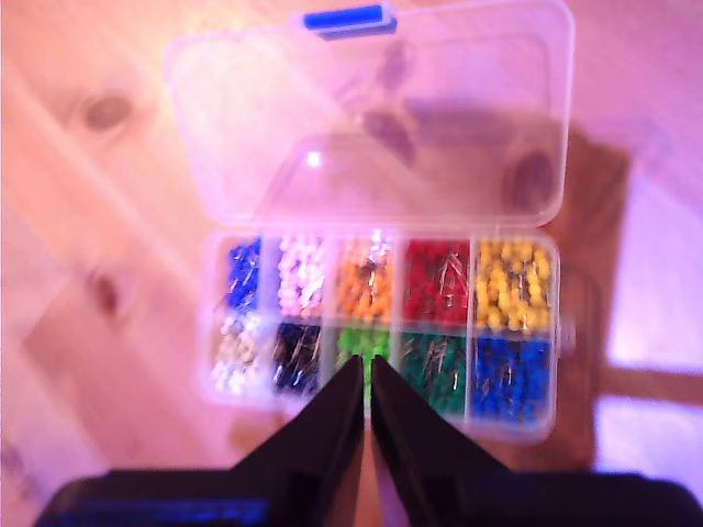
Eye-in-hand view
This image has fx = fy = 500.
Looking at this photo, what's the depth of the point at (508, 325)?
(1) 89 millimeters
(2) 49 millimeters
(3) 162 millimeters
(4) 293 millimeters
(3) 162 millimeters
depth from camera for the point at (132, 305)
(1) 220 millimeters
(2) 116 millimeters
(1) 220 millimeters
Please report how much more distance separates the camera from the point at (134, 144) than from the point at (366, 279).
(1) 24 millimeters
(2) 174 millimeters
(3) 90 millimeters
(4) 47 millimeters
(4) 47 millimeters
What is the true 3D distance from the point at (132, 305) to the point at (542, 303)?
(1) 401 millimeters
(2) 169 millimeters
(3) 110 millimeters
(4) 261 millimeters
(2) 169 millimeters
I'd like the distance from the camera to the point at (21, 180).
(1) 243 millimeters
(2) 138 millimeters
(1) 243 millimeters
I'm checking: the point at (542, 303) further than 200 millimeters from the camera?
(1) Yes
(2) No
(2) No
